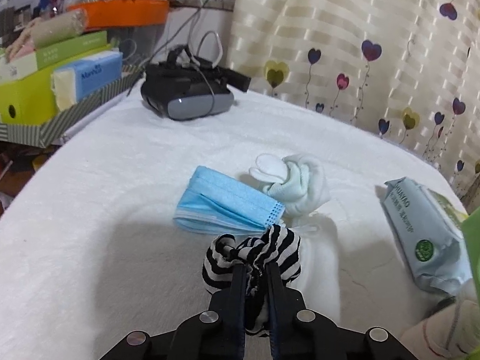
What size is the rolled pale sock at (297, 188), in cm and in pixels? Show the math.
True size ~ 5.6 cm
Edges: (275, 155), (313, 211)
Apparent size = sqrt((313 - 275)**2 + (211 - 155)**2) = 68 px
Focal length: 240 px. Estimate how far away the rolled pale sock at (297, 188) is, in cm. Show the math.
Distance from the camera = focal length * true size / apparent size = 240 * 5.6 / 68 = 19.8 cm
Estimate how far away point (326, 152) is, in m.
0.346
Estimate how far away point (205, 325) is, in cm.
7.2
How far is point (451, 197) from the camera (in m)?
0.400
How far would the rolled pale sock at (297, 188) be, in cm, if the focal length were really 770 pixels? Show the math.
Distance from the camera = focal length * true size / apparent size = 770 * 5.6 / 68 = 63.4 cm
